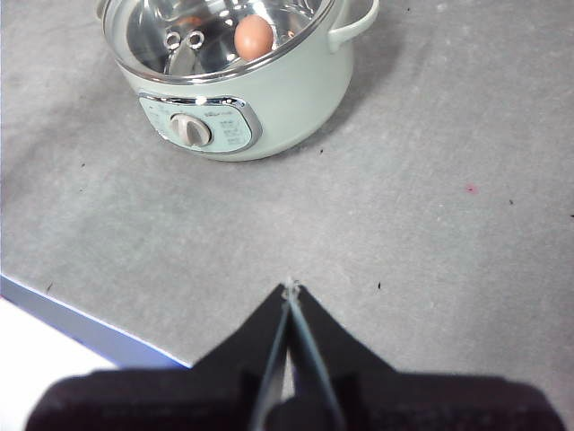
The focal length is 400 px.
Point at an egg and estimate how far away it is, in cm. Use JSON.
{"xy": [253, 37], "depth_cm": 42.7}
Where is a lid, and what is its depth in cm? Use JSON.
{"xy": [216, 40], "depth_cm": 47.9}
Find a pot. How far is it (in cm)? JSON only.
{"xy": [235, 100], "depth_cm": 35.4}
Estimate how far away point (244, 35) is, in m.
0.430
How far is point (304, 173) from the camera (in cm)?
43.9
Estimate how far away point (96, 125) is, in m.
0.529
